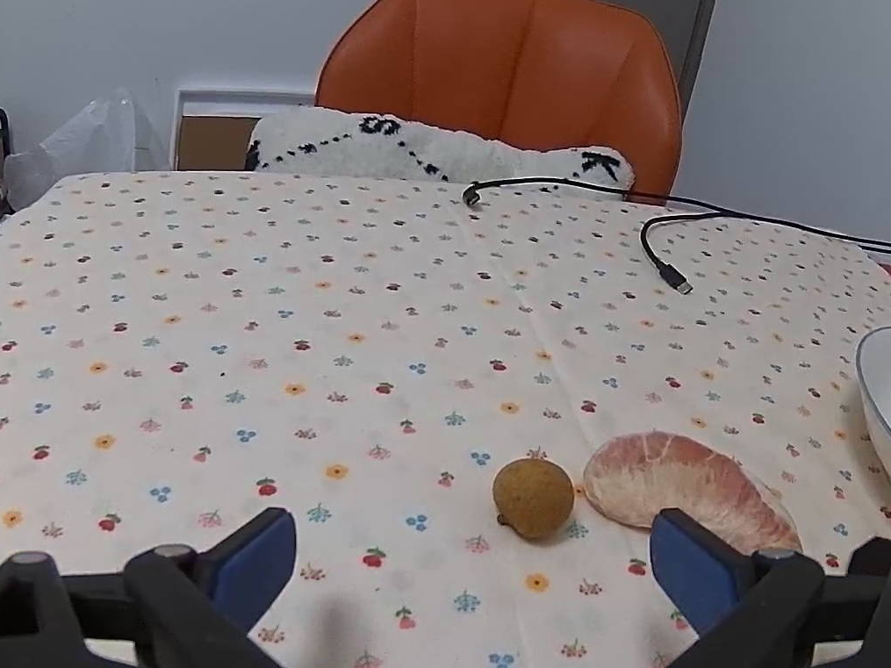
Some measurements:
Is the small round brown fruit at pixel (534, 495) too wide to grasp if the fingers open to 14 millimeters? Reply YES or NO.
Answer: YES.
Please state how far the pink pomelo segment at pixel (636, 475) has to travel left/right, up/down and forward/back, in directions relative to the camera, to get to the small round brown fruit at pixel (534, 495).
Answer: Left 40 millimeters, down 2 millimeters and back 21 millimeters.
